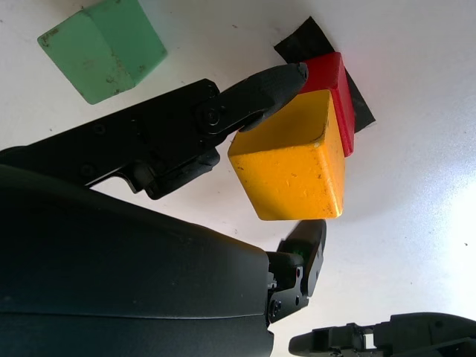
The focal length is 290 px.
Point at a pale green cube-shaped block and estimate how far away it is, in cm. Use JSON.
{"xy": [102, 46], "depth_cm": 16.6}
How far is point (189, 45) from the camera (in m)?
0.205
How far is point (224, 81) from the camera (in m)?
0.218
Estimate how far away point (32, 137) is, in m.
0.314
